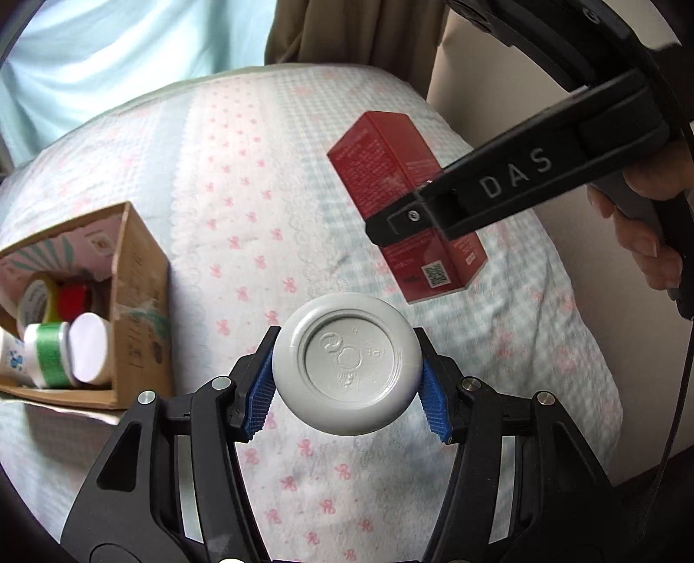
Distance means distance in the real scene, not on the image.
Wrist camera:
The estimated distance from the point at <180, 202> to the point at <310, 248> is 18.3 centimetres.
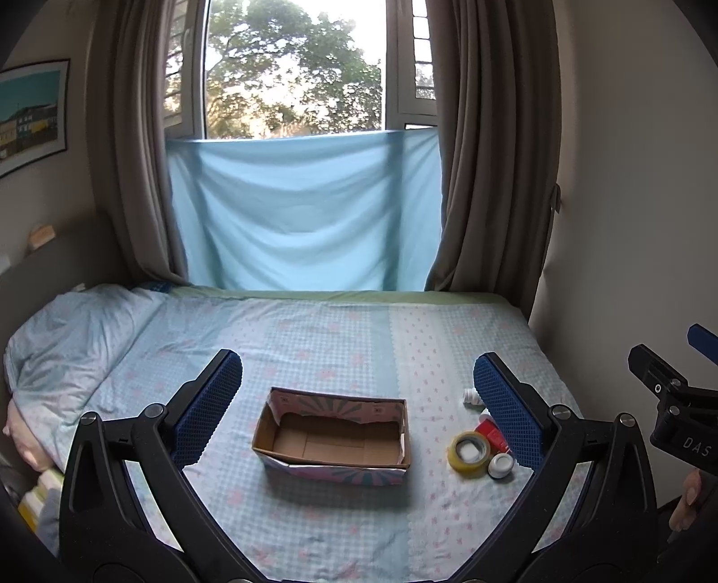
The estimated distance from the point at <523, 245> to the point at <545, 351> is 46.5 centimetres.
